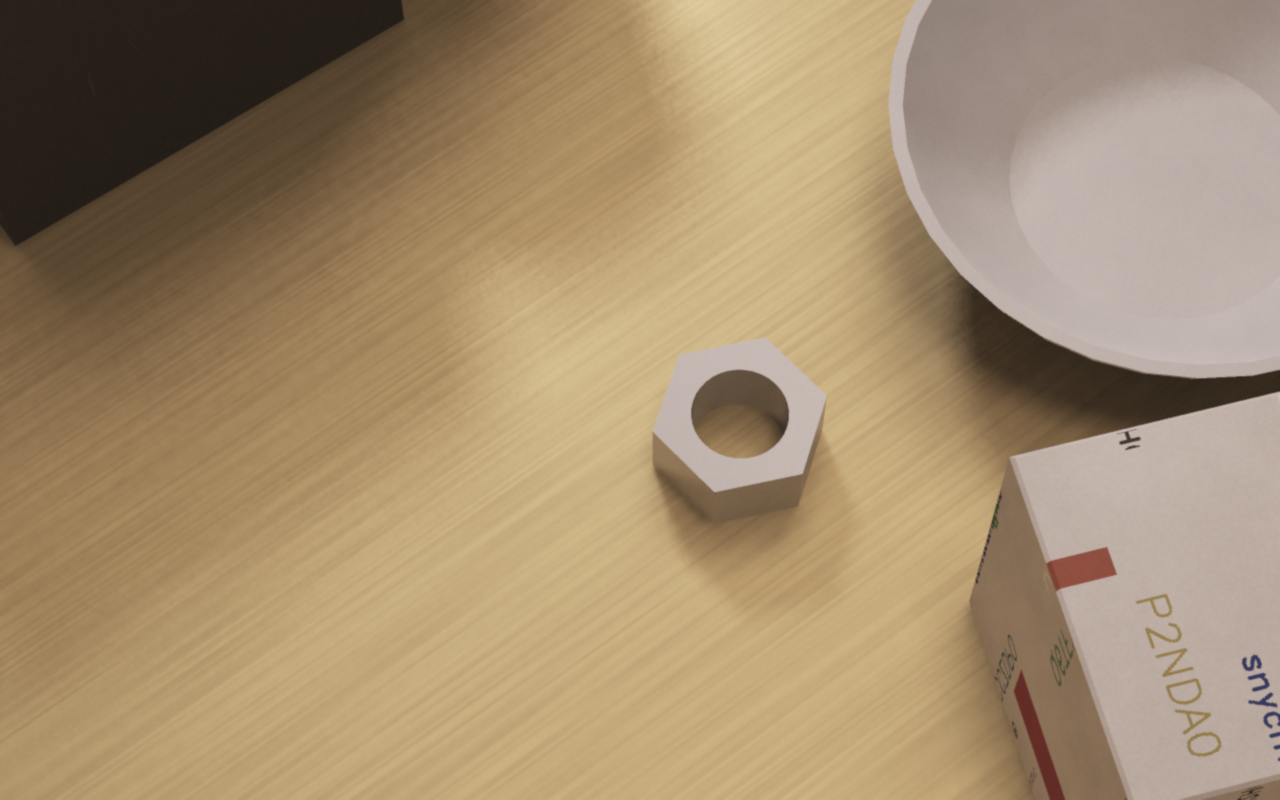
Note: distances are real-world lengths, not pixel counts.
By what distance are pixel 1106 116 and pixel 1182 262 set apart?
39 millimetres

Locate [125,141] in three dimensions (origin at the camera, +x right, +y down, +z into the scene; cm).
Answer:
(-11.2, -5.6, 62.3)

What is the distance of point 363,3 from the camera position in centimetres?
63.8

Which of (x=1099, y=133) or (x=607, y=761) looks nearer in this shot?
(x=607, y=761)

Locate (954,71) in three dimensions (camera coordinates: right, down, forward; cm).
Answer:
(6.9, -7.2, 62.6)

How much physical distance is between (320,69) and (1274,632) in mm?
258

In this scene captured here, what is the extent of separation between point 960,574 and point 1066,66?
4.87 inches

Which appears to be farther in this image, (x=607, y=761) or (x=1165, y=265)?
(x=1165, y=265)

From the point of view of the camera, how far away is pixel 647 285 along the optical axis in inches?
24.62

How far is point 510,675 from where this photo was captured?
0.59 m

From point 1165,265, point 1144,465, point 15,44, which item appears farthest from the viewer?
point 1165,265

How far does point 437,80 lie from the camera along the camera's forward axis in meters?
0.65

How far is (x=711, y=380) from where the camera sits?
1.963 feet

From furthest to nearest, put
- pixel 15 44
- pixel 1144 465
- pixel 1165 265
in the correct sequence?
pixel 1165 265 > pixel 15 44 > pixel 1144 465

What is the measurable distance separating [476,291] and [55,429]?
3.73 inches

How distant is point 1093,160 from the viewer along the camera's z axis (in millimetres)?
634

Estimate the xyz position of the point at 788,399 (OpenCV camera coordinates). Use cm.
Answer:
(3.1, 0.0, 59.5)

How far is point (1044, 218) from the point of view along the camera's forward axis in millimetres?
628

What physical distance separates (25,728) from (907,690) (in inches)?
7.05

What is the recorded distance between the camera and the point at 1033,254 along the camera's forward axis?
62.3cm

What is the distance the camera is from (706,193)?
63.5 cm

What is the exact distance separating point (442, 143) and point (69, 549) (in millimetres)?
123

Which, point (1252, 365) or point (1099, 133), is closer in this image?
point (1252, 365)
